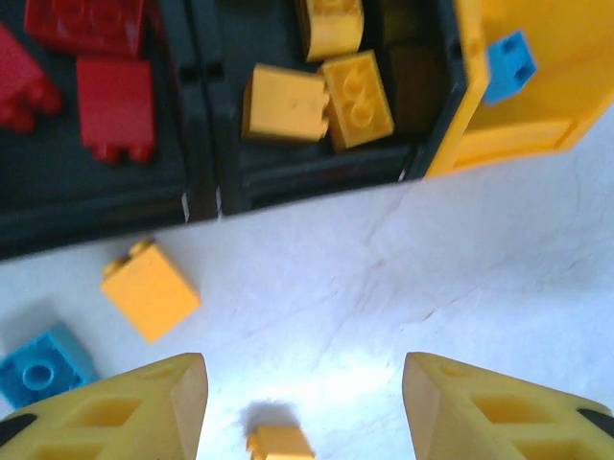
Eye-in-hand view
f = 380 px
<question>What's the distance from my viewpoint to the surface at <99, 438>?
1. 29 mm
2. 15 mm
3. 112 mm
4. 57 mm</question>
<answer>4</answer>
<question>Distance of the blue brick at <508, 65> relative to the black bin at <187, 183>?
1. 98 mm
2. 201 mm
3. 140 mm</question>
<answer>2</answer>
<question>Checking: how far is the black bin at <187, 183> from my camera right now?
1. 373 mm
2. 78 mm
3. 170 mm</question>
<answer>3</answer>
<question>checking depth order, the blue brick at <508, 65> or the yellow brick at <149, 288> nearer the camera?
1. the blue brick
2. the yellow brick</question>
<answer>2</answer>
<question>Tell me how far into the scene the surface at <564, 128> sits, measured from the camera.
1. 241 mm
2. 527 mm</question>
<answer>1</answer>
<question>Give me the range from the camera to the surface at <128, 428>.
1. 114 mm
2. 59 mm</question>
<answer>2</answer>
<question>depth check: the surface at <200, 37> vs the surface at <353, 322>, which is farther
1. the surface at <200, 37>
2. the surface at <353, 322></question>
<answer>2</answer>
